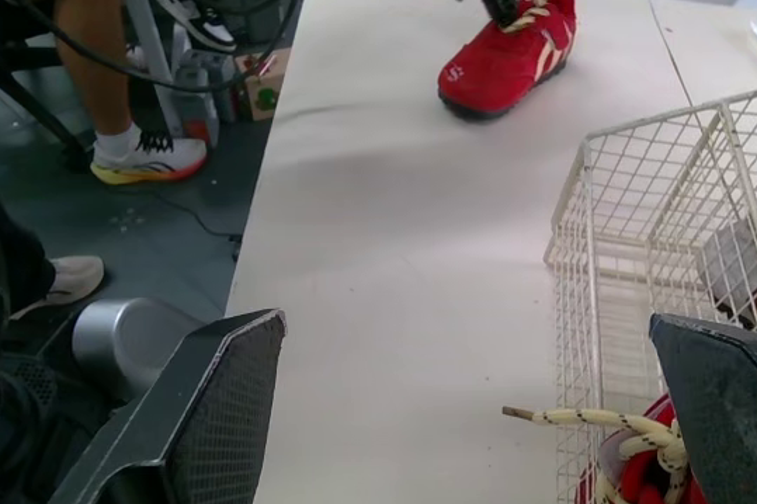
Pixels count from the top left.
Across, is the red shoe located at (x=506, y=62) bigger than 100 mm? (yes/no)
no
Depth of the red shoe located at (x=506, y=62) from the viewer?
about 456 mm
